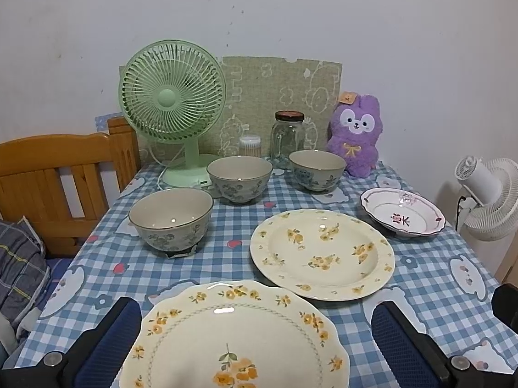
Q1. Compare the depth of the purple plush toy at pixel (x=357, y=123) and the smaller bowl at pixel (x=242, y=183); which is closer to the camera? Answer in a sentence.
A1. The smaller bowl is nearer the lens.

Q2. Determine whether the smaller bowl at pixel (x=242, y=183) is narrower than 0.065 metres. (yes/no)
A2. no

